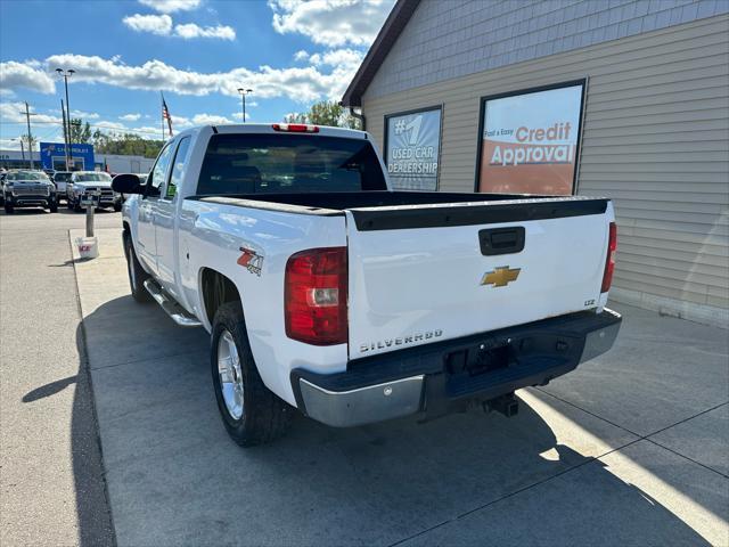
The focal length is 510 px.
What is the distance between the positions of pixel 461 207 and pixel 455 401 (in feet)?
3.15

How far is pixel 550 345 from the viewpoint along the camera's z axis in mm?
3023

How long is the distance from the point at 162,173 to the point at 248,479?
3.31m

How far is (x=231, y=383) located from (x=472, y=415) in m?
1.74

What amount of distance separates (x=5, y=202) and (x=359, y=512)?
25287 millimetres

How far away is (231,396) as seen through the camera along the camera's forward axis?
11.0ft

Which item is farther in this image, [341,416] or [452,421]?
[452,421]

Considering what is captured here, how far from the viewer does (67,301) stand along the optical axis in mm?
7020

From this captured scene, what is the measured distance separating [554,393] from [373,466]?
6.03 feet

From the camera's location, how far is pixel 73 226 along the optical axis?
1711 centimetres

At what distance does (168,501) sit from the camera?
8.93 ft

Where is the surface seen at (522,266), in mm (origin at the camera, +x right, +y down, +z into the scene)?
(870, -41, 2838)

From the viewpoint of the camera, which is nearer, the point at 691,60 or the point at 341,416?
the point at 341,416

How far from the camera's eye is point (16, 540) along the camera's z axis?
243 cm

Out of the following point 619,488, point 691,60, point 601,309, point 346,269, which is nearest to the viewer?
point 346,269

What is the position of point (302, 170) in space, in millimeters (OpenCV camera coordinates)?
(-539, -896, 4469)

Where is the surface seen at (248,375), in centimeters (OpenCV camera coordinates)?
(-64, 57, 287)

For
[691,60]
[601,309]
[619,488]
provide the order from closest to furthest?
[619,488] → [601,309] → [691,60]

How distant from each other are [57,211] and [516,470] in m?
26.1

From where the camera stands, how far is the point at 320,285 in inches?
89.1

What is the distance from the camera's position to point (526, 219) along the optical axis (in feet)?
9.29

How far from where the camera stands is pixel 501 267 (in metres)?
2.76

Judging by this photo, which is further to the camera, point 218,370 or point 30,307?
point 30,307
